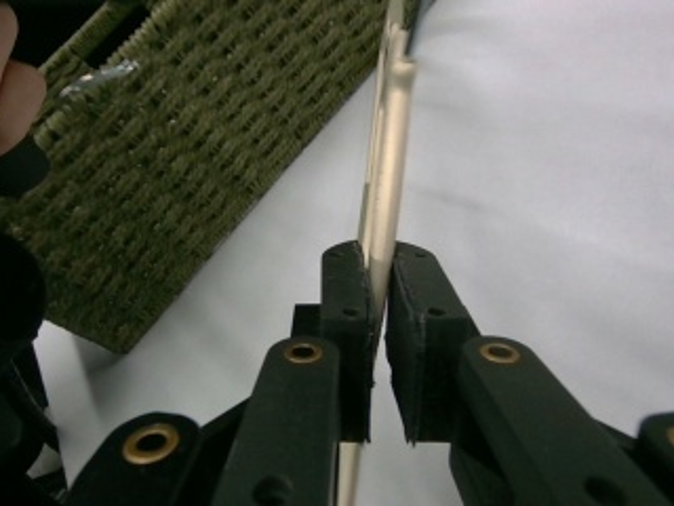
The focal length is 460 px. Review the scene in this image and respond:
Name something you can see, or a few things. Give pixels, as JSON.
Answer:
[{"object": "hanger", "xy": [382, 159]}]

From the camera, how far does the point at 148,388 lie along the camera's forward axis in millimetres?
263

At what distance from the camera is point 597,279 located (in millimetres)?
159

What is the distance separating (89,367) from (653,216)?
33.1cm

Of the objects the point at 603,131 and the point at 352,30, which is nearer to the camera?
the point at 603,131

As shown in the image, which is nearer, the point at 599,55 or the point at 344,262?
the point at 344,262

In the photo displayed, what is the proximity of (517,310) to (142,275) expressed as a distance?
217 mm

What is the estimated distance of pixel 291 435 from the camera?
5.5 cm

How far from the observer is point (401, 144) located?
85 mm

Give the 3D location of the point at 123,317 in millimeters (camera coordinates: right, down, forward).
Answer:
(-133, 40, 284)

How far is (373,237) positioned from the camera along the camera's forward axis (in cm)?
9.5

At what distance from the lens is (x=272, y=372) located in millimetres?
68

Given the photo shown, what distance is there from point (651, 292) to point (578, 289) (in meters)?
0.022

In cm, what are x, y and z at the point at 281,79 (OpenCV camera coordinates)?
(-3.5, -11.0, 29.0)

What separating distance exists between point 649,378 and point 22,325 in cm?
26.3

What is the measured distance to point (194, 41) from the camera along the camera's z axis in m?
0.252

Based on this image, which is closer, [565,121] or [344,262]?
[344,262]

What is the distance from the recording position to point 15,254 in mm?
225
